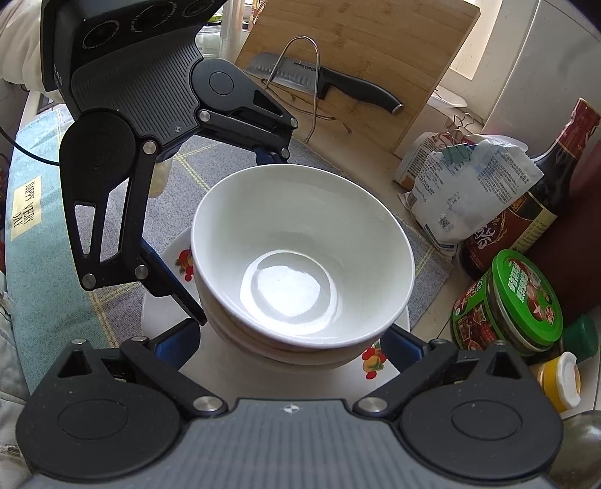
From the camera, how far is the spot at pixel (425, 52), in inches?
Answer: 9 inches.
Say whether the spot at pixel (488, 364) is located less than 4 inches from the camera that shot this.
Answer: Yes.
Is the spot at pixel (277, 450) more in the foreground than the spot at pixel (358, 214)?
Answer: Yes.
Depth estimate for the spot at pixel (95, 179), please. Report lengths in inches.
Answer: 4 inches.
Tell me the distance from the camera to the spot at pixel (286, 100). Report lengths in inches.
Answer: 18 inches.
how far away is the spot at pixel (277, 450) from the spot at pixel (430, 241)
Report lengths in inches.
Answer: 12 inches.
